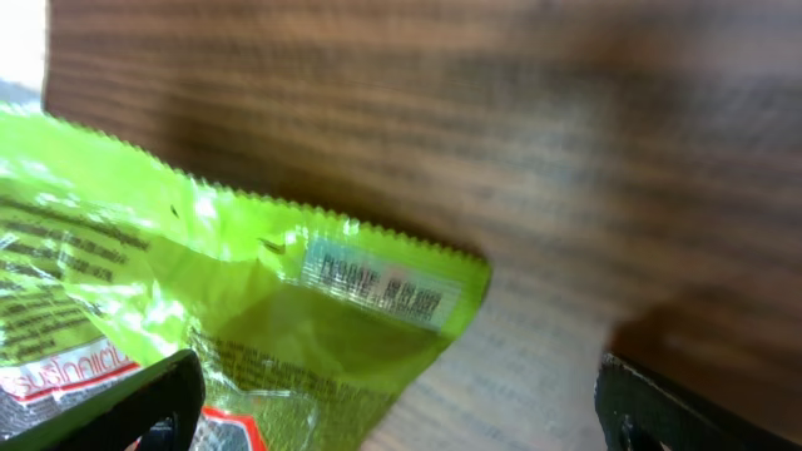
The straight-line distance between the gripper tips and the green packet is 7.5 cm.
